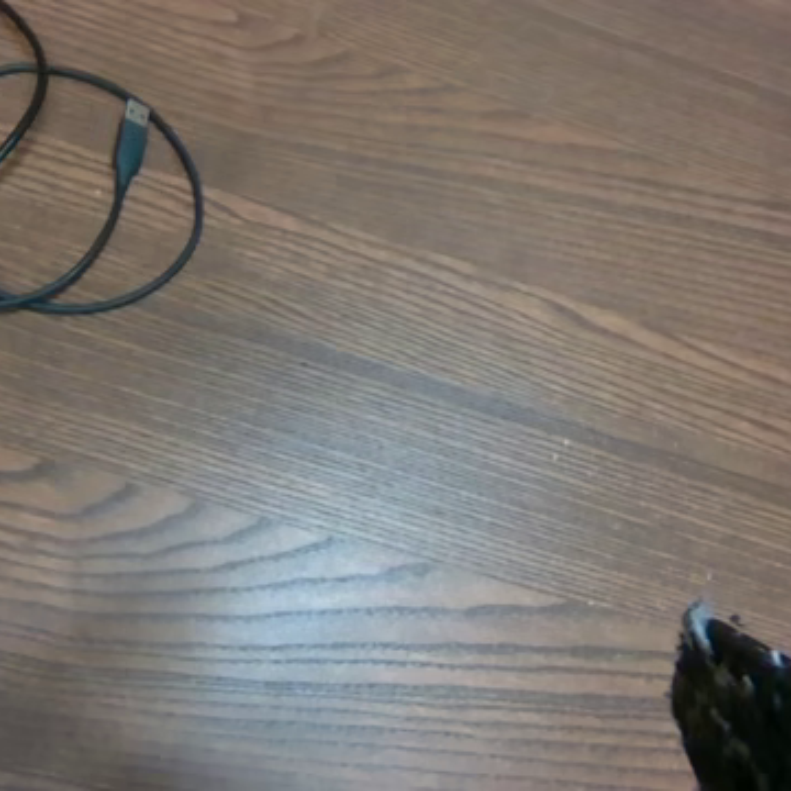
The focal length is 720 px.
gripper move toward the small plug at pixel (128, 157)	10.9 centimeters to the left, 2.2 centimeters up, 31.5 centimeters forward
